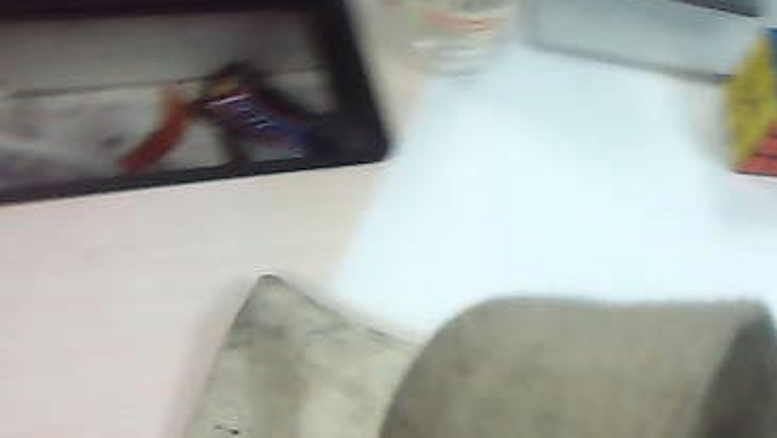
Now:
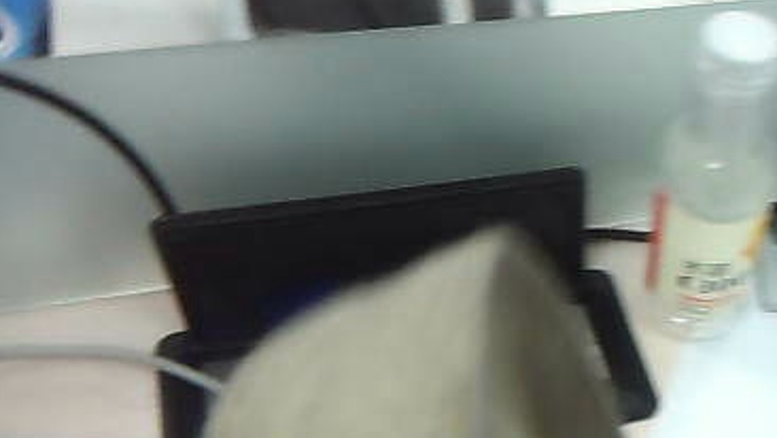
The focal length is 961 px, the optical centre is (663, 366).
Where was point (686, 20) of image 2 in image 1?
out of view
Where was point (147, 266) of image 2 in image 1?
out of view
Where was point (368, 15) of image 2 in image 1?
out of view
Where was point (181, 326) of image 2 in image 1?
out of view
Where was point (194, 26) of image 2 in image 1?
out of view
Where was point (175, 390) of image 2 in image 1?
out of view
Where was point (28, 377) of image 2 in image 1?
out of view
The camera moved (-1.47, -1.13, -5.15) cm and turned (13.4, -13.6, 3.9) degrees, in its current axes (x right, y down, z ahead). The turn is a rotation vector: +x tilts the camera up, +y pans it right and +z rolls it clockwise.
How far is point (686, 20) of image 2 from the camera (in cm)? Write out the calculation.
Same point in image 1: out of view, so can't triangulate
Depth by eye: about 52.2 cm
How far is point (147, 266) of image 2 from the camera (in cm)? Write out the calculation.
Same point in image 1: out of view, so can't triangulate
Depth by eye: about 54.9 cm
